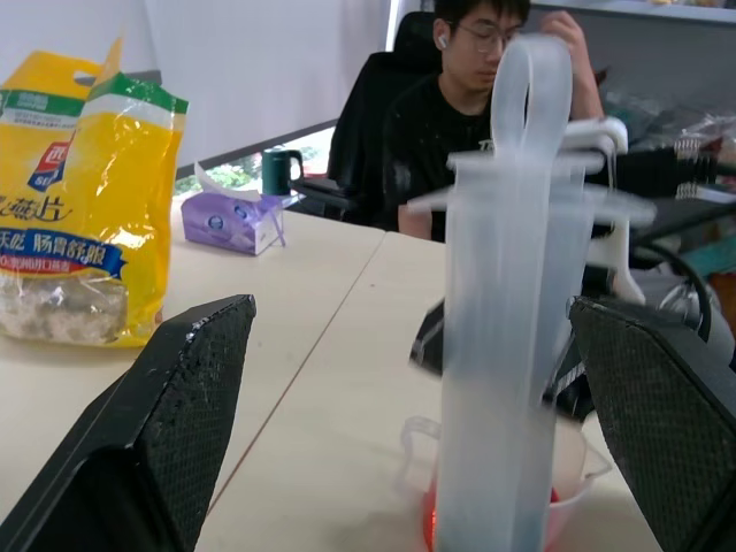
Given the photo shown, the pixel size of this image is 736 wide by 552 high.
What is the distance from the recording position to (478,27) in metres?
0.874

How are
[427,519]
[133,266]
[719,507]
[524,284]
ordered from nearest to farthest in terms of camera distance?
[719,507]
[524,284]
[427,519]
[133,266]

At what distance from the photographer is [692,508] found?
0.206 ft

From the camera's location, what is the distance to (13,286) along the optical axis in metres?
0.401

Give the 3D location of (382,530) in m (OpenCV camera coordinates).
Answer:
(0.009, 0.175, 0.313)

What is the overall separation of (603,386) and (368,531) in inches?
10.87

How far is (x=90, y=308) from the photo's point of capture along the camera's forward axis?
40.9cm

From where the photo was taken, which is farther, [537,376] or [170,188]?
[170,188]

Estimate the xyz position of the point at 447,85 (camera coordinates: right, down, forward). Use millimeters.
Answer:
(167, -412, 954)

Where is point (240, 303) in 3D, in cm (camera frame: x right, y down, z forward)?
(-2.7, 0.5, 9.4)

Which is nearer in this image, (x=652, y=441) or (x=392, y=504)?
(x=652, y=441)

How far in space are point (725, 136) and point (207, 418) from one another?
165.8cm

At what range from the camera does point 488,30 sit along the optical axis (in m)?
0.873

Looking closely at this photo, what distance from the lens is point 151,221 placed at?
0.431 meters

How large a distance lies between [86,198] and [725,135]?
5.213 feet

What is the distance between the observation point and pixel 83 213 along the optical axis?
1.325ft

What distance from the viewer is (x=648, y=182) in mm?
166

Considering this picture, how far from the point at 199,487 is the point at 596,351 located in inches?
3.04

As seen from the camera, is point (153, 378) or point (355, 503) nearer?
point (153, 378)

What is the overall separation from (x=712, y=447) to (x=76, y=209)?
0.471m

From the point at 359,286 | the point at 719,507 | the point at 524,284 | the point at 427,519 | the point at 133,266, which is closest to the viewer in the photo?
the point at 719,507

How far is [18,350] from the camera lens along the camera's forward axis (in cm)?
42.2

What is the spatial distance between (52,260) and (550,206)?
43.6 centimetres
